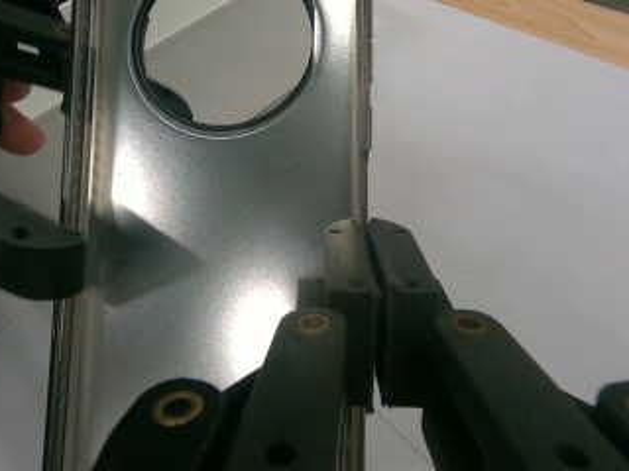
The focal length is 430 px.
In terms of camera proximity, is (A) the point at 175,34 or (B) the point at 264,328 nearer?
(B) the point at 264,328

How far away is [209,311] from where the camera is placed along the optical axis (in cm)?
10.0

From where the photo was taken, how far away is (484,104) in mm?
304

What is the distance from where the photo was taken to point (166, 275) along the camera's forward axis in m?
0.101

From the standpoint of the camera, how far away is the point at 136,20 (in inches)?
4.44

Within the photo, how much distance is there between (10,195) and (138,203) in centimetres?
29.1

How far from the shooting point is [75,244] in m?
0.096

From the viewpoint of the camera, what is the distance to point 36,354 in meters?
0.251

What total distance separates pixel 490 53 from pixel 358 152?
292mm

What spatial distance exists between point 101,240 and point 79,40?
51mm

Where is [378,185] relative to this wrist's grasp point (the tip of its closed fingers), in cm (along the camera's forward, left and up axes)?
(16.8, -3.1, 3.9)

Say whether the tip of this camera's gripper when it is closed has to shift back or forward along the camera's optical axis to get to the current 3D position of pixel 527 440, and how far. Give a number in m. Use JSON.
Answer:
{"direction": "back", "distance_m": 0.064}

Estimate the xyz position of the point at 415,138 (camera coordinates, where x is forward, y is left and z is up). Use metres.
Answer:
(0.296, -0.071, 0.068)

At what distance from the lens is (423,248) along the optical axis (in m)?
0.250

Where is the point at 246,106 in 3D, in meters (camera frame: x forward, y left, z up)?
(0.336, 0.053, 0.101)

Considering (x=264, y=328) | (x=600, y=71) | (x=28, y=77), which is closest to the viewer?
(x=264, y=328)

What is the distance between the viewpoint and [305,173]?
0.101m

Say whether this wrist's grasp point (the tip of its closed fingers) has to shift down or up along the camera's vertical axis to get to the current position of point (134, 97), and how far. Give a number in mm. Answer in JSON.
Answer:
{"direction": "up", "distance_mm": 42}

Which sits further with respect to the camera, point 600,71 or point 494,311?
point 600,71

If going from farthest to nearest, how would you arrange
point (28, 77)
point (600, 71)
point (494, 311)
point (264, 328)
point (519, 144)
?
1. point (600, 71)
2. point (519, 144)
3. point (494, 311)
4. point (28, 77)
5. point (264, 328)

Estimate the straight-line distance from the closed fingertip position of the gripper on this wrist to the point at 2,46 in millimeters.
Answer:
121

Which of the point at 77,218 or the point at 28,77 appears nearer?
the point at 77,218

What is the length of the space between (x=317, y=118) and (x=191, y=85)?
301 millimetres

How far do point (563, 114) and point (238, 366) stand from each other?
289 millimetres

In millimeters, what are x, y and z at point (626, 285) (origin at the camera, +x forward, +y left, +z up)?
(219, -163, -26)

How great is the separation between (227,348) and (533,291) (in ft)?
0.611

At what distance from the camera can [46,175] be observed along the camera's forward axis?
0.333m
